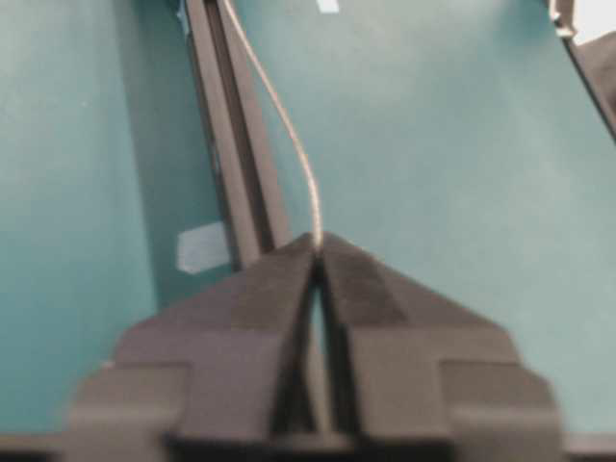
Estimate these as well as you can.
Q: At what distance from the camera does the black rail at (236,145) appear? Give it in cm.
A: 22.7 centimetres
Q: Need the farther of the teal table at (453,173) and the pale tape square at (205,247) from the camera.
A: The teal table
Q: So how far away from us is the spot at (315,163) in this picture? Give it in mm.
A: 271 millimetres
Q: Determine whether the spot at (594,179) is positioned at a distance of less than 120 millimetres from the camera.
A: Nope
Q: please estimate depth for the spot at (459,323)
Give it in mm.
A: 68 millimetres
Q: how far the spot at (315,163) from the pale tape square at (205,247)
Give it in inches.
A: 2.5 inches
